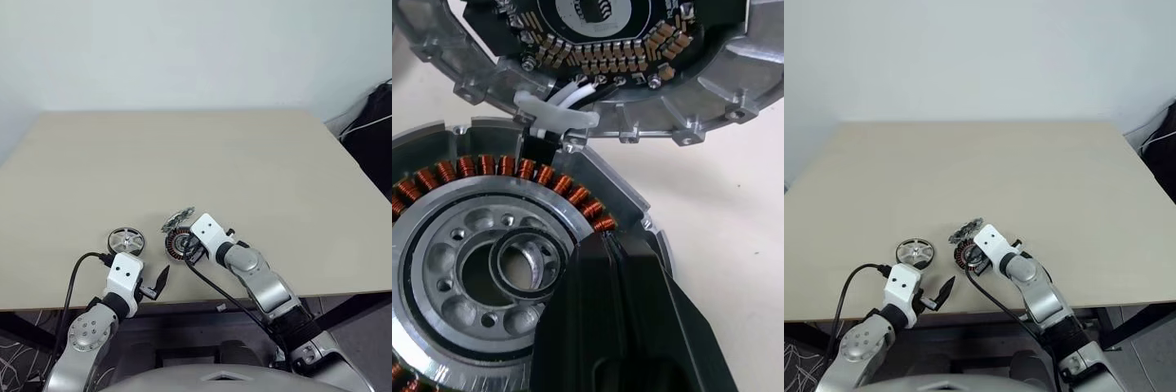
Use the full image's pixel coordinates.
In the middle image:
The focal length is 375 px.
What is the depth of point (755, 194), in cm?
15.5
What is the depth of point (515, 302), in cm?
9.7
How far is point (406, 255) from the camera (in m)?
0.099
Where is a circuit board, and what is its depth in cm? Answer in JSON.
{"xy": [589, 13], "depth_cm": 8.2}
